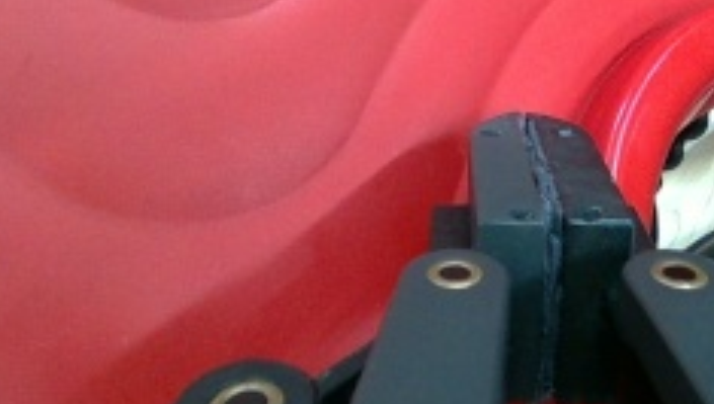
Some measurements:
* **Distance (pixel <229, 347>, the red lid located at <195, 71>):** 5.0 centimetres
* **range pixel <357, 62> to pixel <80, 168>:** 5.1 centimetres
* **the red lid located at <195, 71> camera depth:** 11.7 centimetres
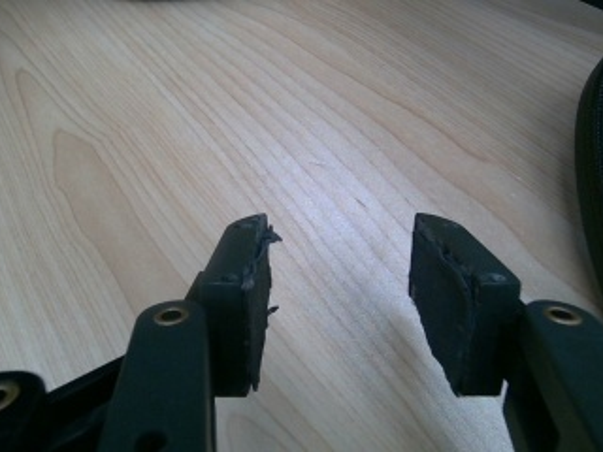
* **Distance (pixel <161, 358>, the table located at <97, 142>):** 16.2 centimetres
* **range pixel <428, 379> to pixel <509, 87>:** 12.4 centimetres
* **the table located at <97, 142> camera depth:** 19.2 centimetres
